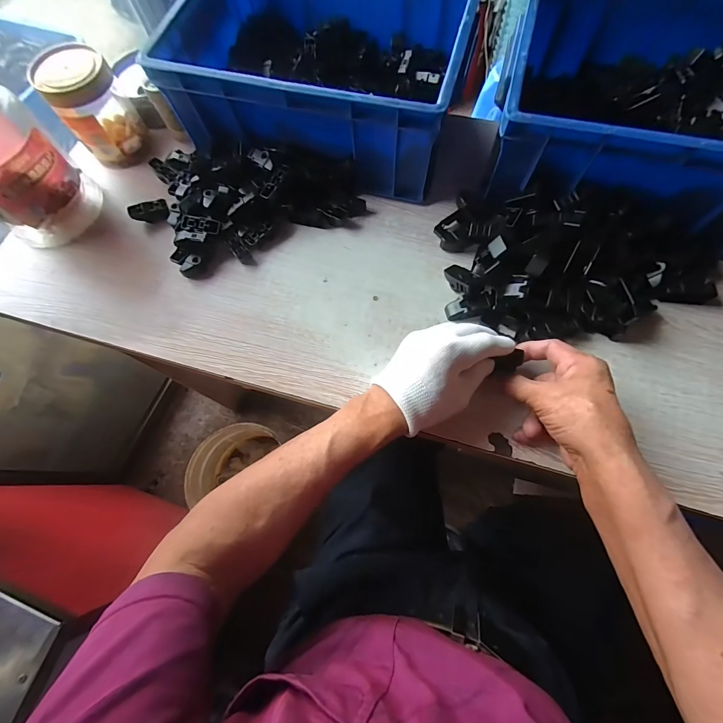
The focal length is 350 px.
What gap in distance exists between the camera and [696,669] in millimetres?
214

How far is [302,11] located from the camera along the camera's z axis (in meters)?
0.49

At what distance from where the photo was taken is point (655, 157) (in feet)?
1.06

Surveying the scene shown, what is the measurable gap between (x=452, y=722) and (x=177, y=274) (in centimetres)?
50.3

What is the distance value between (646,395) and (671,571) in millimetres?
190

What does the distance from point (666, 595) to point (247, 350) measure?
411mm

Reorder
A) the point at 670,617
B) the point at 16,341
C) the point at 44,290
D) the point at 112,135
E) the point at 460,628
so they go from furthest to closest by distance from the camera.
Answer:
1. the point at 16,341
2. the point at 112,135
3. the point at 44,290
4. the point at 460,628
5. the point at 670,617

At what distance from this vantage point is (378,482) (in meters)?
0.52

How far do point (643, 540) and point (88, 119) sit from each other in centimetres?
70.7

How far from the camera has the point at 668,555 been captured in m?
0.23

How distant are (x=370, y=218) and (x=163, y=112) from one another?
322mm

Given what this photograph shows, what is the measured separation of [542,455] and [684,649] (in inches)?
6.16

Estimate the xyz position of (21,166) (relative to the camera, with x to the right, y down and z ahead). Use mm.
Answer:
(-364, -209, 370)

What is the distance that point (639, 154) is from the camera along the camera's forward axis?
0.33 m

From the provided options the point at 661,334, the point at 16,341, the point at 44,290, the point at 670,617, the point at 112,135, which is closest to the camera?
the point at 670,617

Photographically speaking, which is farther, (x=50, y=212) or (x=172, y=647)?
(x=50, y=212)

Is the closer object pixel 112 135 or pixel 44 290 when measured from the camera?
pixel 44 290

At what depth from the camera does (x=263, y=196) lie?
414mm

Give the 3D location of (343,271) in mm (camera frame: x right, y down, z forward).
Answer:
(-22, -111, 427)

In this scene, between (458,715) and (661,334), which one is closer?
(458,715)

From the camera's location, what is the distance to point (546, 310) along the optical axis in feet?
1.18

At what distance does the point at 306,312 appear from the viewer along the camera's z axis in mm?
411

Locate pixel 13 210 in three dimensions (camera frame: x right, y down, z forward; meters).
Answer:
(-0.399, -0.173, 0.395)
